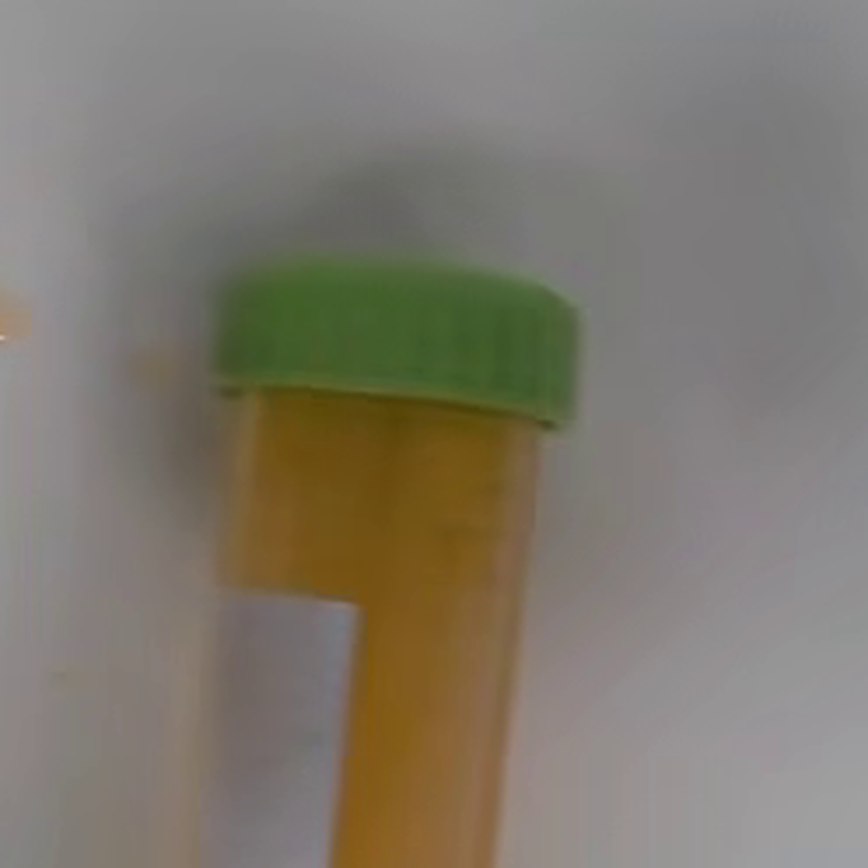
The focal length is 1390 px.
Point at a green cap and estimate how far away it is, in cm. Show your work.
Position in the image: (316, 320)
Endpoints: (222, 314), (574, 352)
Apparent span = √((574 - 222)² + (352 - 314)²) = 354 px
Physical span ≈ 3.3 cm
Distance = focal length × physical span / apparent span = 1390 × 3.3 / 354 = 13.0 cm
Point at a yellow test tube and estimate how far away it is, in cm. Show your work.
Position in the image: (400, 386)
Endpoints: (203, 782), (500, 803)
Apparent span = √((500 - 203)² + (803 - 782)²) = 298 px
Physical span ≈ 2.8 cm
Distance = focal length × physical span / apparent span = 1390 × 2.8 / 298 = 13.1 cm
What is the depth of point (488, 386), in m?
0.124
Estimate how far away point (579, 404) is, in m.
0.143
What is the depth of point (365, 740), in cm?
12.6
